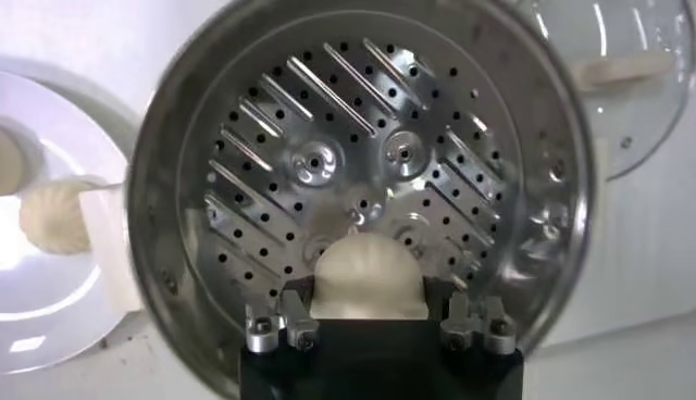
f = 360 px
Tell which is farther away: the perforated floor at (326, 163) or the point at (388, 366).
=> The perforated floor at (326, 163).
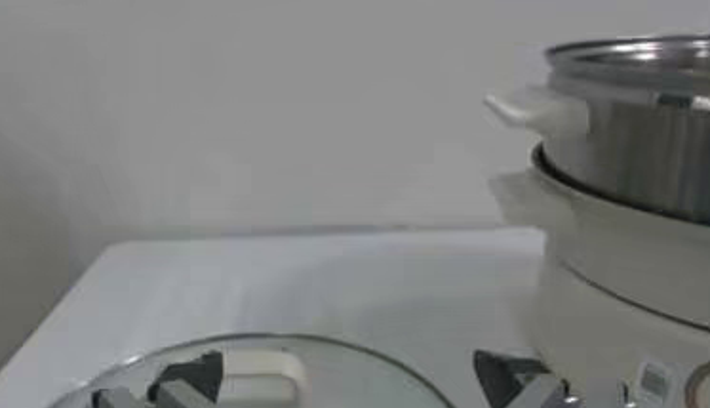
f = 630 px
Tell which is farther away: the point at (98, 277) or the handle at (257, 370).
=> The point at (98, 277).
